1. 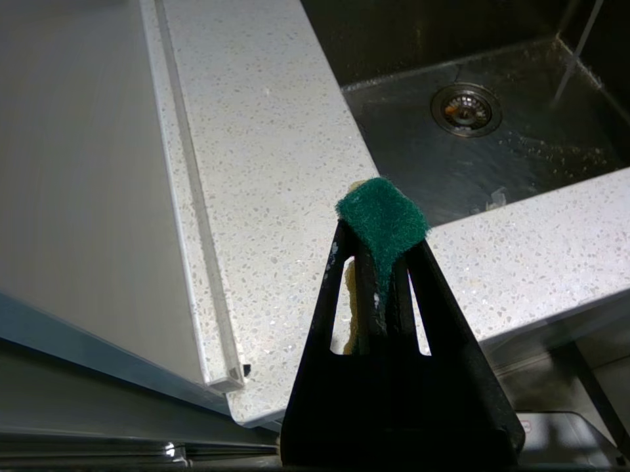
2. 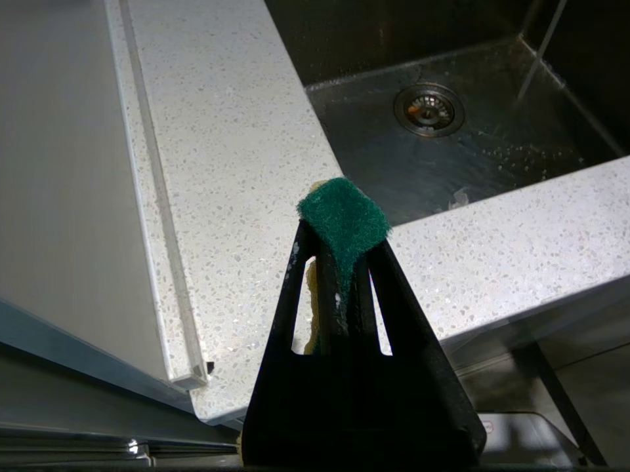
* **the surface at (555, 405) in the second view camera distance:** 1093mm
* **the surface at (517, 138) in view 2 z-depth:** 707mm
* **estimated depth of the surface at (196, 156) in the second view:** 372mm
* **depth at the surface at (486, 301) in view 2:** 335mm
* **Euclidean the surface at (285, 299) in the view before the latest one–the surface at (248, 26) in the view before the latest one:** 310mm
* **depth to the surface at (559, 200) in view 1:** 361mm
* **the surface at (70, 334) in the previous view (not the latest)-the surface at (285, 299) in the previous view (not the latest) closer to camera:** the surface at (70, 334) in the previous view (not the latest)
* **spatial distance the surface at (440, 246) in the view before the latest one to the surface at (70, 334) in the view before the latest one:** 276mm
